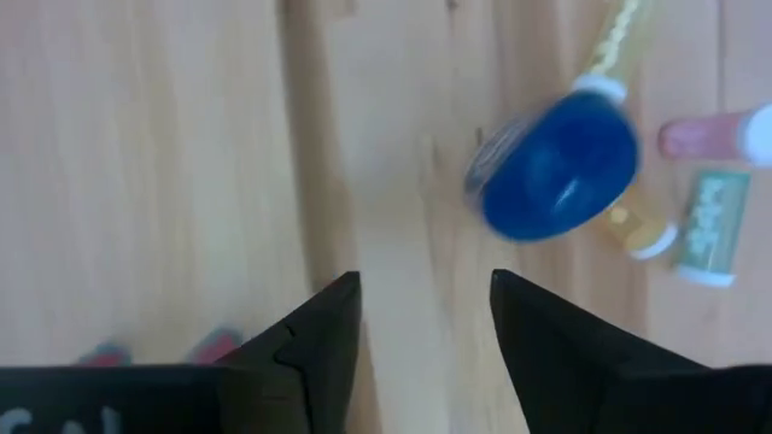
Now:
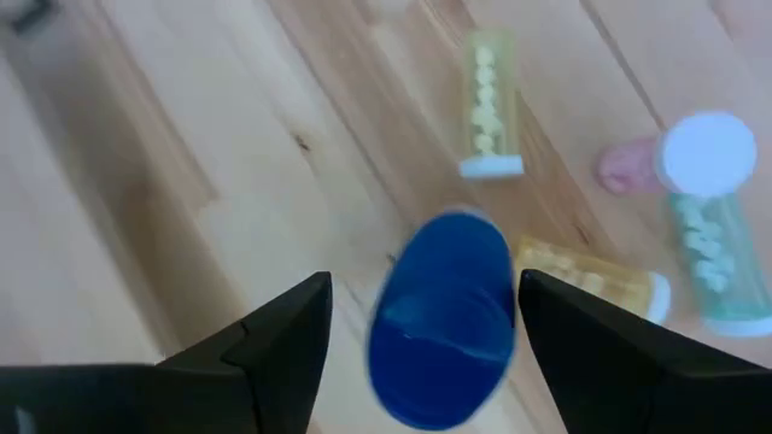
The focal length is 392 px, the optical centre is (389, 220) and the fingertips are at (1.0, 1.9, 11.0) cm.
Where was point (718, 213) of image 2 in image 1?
[725, 199]
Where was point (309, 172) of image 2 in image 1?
[447, 30]
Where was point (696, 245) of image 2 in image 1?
[698, 216]
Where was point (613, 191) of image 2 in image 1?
[666, 153]
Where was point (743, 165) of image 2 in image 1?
out of view
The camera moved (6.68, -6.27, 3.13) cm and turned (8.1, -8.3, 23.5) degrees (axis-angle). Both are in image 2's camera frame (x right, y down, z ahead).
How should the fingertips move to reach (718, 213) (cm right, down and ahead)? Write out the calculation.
In image 1: (725, 199)
Lens distortion: small
Without the rotation = (725, 199) rotated by (-8.1, 8.3, -23.5) degrees = (795, 93)
Parallax in y = 93 − 213 = -120 px
Pixels from centre = 93 − 220 = -127 px
Depth = (focal length × move down − pixels from centre × move ahead) / parallax = (392 × (-6.27) − (-127) × 3.13) / (-120) = (-2457.84 − (-397.51)) / (-120) = -2060.33 / (-120) = 17.2 cm
Right of the camera ≈ 14.6 cm
Down from the camera ≈ -0.3 cm
Offset = (right, down, depth) − fingertips = (14.6, -0.3, 17.2) − (1.0, 1.9, 11.0) = (13.6, -2.2, 6.2) cm
If I closed now, would that point be between the fingertips? no
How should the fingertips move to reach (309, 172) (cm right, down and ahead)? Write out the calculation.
In image 1: (447, 30)
Lens distortion: small
Without the rotation = (447, 30) rotated by (-8.1, 8.3, -23.5) degrees = (432, 73)
Parallax in x = 432 − 309 = 123 px
Pixels from centre = 432 − 389 = 43 px
Depth = (focal length × move right − pixels from centre × move ahead) / parallax = (392 × 6.68 − 43 × 3.13) / 123 = (2618.56 − 134.59) / 123 = 2483.97 / 123 = 20.2 cm
Right of the camera = (x − centre x) × depth / focal length = (309 − 389) × 20.2 / 392 = -4.1 cm
Down from the camera = (y − centre y) × depth / focal length = (172 − 220) × 20.2 / 392 = -2.5 cm
Offset = (right, down, depth) − fingertips = (-4.1, -2.5, 20.2) − (1.0, 1.9, 11.0) = (-5.1, -4.4, 9.2) cm
If I closed now, would that point be between the fingertips? no
